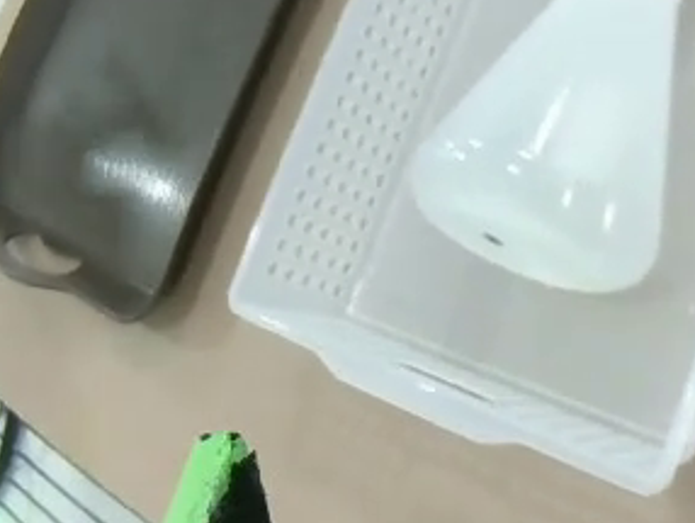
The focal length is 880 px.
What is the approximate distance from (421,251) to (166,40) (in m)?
0.264

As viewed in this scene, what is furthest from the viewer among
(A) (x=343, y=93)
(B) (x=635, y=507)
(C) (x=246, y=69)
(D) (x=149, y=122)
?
(D) (x=149, y=122)

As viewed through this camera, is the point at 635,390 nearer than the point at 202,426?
Yes

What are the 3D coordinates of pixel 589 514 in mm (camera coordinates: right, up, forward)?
(102, -110, 359)

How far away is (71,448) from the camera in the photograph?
0.558 meters

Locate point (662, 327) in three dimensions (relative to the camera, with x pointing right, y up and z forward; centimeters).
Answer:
(13.3, -2.9, 35.8)

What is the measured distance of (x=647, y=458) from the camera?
0.301 metres

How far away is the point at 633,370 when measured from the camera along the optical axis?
0.362m

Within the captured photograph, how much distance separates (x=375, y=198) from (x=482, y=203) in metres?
0.118

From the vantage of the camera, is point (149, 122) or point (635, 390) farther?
point (149, 122)

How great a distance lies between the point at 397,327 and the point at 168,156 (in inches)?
8.19

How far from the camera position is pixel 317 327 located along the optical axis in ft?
1.298

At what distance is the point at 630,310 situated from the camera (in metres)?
0.367

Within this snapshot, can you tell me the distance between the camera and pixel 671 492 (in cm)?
34.2

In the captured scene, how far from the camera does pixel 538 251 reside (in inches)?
13.49

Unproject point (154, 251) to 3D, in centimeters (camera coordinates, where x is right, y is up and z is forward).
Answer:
(-12.1, 0.6, 54.2)

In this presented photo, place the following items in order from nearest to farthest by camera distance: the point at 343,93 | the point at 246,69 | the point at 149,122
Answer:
the point at 343,93 < the point at 246,69 < the point at 149,122

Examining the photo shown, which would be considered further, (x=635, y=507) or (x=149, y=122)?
(x=149, y=122)

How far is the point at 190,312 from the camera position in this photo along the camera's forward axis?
0.519 metres

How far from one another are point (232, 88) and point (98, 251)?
14.3 centimetres

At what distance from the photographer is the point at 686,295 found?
35.5 cm

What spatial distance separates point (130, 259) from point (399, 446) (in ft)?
0.755

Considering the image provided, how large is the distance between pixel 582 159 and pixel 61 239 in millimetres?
402
